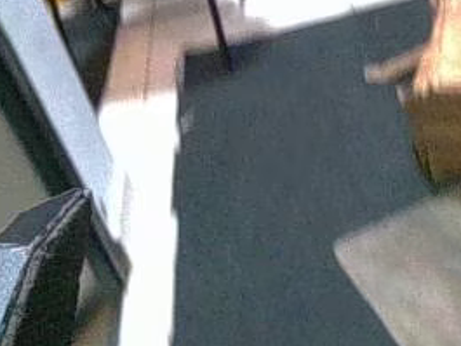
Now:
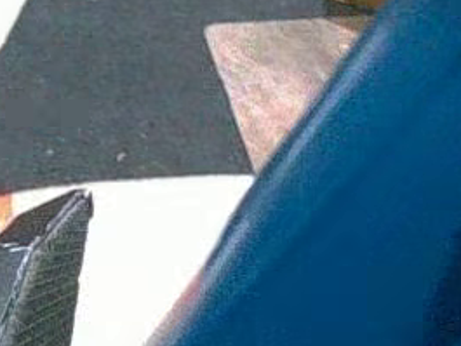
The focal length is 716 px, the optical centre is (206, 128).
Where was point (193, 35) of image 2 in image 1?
[327, 259]
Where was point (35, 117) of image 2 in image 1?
out of view
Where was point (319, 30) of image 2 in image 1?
[433, 215]
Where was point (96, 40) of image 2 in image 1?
[247, 296]
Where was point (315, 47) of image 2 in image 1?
[437, 235]
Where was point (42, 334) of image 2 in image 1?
on the gripper
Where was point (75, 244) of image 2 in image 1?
on the gripper
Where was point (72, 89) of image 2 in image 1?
out of view
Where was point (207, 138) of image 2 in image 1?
out of view
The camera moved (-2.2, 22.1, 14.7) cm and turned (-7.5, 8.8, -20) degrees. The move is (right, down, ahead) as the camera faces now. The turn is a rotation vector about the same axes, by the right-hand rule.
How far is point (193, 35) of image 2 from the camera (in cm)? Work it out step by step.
In image 1: (327, 259)
Lens distortion: small
Corrected for the turn = (327, 259) rotated by (7.5, -8.8, 20) degrees = (182, 178)
Parallax in y = 178 − 35 = 143 px
Pixels from centre = 178 − 128 = 50 px
Depth = (focal length × move down − pixels from centre × move ahead) ÷ parallax = (716 × 22.1 − 50 × 14.7) ÷ 143 = (15823.6 − 735) ÷ 143 = 15088.6 ÷ 143 = 105.5 cm
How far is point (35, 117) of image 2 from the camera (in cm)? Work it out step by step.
In image 1: out of view, so can't triangulate
Depth ≈ 89.0 cm
